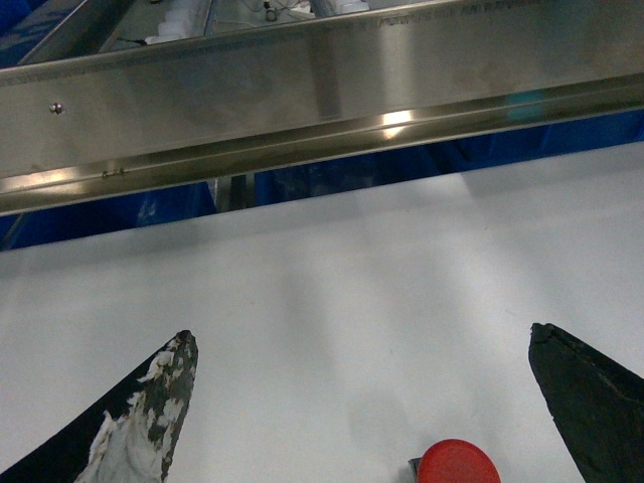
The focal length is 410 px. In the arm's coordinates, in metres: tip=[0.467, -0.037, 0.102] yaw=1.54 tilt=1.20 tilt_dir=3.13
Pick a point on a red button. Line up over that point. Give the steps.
Red button: pixel (453, 462)
Spot straight below the gripper: (368, 475)
Error right in the image ≈ 0.039 m
Error up in the image ≈ -0.007 m (measured parallel to the ground, though from here the point appears above the landing spot)
Image right, in the arm's axes = (cos(yaw), sin(yaw)) = (cos(1.54), sin(1.54)) = (0.031, 1.000)
Image up, in the arm's axes = (-sin(yaw), cos(yaw)) = (-1.000, 0.031)
Move = error right × image right + error up × image up = 0.039 × (0.031, 1.000) + (-0.007) × (-1.000, 0.031) = (0.008, 0.039) m
New position = tip + move = (0.467, -0.037) + (0.008, 0.039) = (0.475, 0.002) m
Length of the move = √(0.008² + 0.039²) = 0.040 m
Lined up already (within 0.02 m)? 0.040 ≥ 0.02, so no
